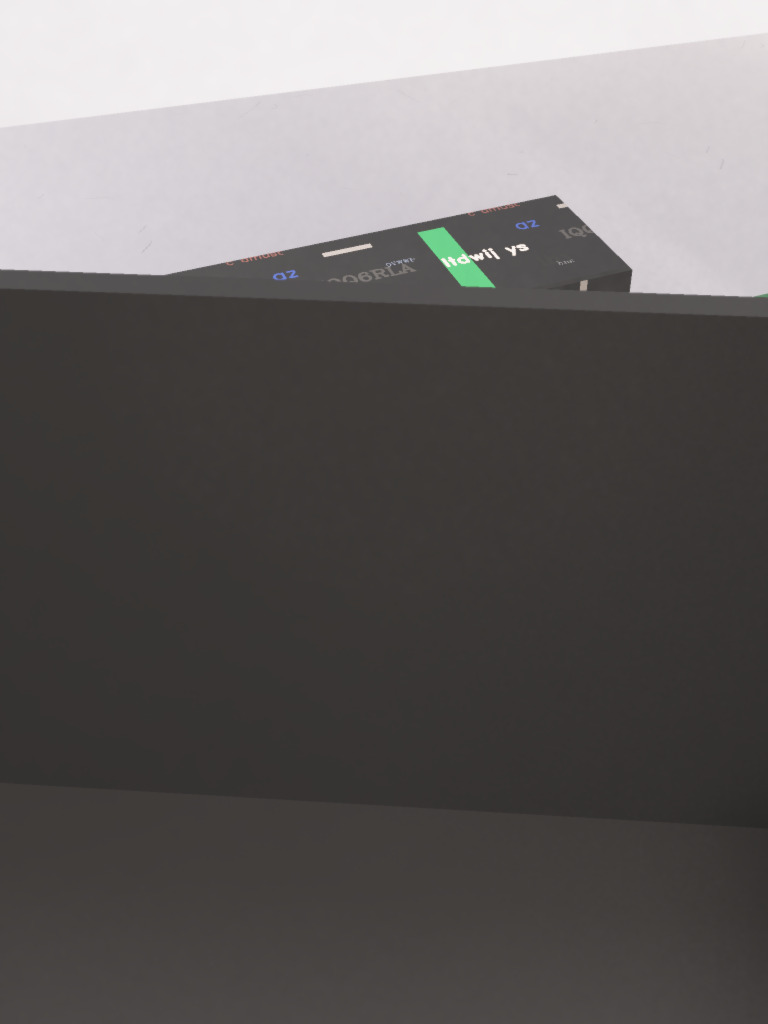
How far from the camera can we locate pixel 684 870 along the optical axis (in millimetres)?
267

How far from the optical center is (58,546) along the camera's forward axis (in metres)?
0.239

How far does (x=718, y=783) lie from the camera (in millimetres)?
266

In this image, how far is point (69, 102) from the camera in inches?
83.40

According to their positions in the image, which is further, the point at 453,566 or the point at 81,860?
the point at 81,860

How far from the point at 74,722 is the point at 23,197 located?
10.28 inches

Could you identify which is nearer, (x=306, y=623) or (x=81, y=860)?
(x=306, y=623)

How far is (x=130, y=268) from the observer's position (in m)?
0.440

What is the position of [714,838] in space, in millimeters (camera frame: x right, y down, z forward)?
(64, 63, 272)

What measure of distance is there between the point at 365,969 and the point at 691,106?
0.381 meters

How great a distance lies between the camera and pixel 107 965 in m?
0.252

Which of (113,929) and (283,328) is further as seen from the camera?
(113,929)

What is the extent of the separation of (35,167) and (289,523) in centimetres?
30.7

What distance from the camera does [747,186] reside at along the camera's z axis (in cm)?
47.9

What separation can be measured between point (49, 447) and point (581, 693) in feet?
0.338

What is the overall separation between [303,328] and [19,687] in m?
0.101

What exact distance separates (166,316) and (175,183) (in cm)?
29.1

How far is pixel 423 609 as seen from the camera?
0.242 meters

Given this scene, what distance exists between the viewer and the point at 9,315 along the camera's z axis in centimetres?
20.8

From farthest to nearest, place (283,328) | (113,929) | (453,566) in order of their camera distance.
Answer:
1. (113,929)
2. (453,566)
3. (283,328)

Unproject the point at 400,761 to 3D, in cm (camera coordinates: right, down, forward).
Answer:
(0.3, 4.8, 26.9)

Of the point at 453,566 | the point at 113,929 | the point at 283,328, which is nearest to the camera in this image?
the point at 283,328

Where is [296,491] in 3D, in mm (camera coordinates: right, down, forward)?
(-14, -3, 227)
